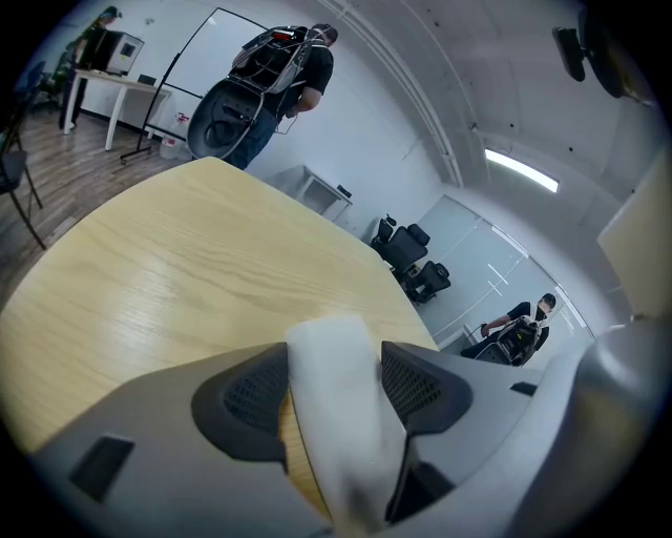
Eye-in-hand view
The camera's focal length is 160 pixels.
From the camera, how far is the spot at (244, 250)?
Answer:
0.17 m
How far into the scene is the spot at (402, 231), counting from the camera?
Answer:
2.20 m
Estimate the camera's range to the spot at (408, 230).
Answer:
2.18 m
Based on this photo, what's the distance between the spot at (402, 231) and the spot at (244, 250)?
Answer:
2.36 m
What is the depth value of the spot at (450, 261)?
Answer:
2.92 m
